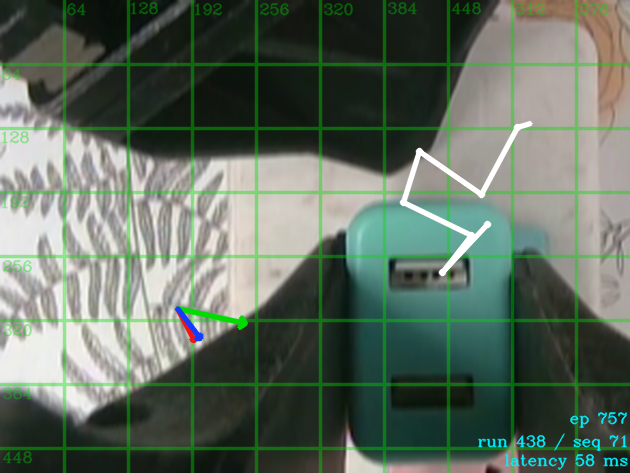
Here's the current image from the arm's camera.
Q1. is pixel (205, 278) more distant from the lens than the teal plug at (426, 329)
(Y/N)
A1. Y

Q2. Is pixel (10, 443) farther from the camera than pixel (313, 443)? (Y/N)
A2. N

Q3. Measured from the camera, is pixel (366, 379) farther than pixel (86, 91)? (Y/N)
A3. Y

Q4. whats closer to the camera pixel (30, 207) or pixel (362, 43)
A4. pixel (362, 43)

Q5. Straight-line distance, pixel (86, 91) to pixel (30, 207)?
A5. 122 mm

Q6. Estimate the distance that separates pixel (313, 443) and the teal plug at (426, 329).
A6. 40 mm

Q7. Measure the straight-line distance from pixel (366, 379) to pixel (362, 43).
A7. 51 mm

